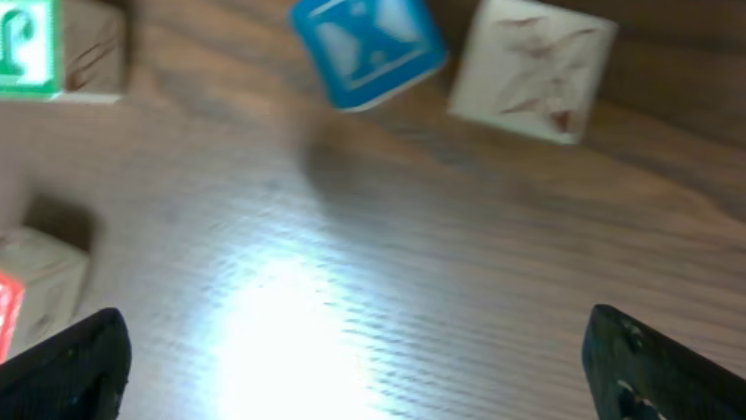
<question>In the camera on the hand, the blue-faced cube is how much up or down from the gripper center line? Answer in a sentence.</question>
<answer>The up/down offset of the blue-faced cube from the tool axis, in the gripper's frame, is 2 inches up.</answer>
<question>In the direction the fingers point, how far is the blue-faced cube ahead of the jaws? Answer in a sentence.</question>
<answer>In the gripper's forward direction, the gap from the tips to the blue-faced cube measures 2 inches.</answer>
